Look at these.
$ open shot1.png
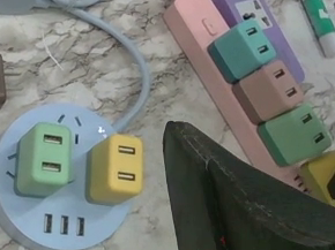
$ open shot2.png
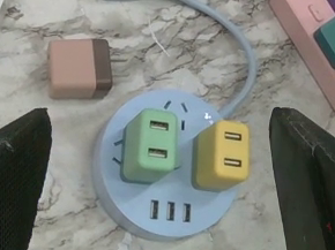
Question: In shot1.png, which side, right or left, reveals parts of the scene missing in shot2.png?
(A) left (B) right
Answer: B

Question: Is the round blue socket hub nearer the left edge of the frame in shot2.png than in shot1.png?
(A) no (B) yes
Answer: A

